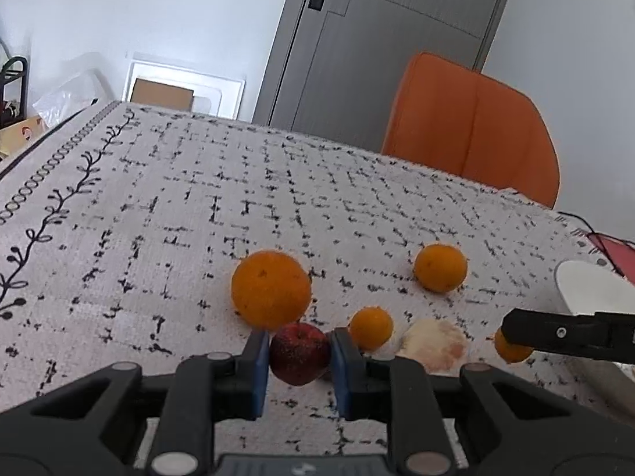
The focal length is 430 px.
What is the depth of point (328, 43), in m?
1.57
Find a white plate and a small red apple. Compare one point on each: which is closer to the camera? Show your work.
White plate: pixel (589, 289), depth ≈ 34.0 cm
Small red apple: pixel (301, 354), depth ≈ 12.9 cm
Comparison: 12.9 < 34.0
Closer: small red apple
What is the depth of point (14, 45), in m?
1.37
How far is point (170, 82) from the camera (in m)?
1.56
